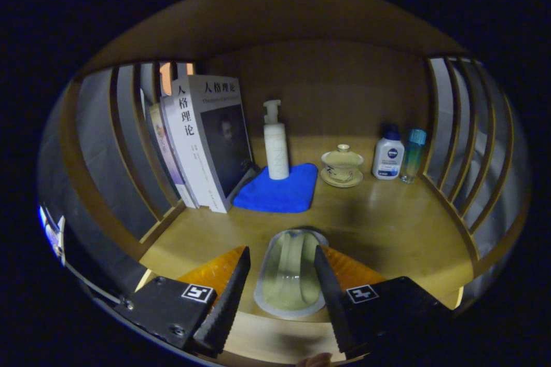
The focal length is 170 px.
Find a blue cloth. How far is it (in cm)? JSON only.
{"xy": [275, 196], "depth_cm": 26.4}
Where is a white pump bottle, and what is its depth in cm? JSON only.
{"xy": [273, 127], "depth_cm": 28.5}
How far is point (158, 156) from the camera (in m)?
0.227
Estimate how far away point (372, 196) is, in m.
0.258
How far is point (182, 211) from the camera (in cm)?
27.3
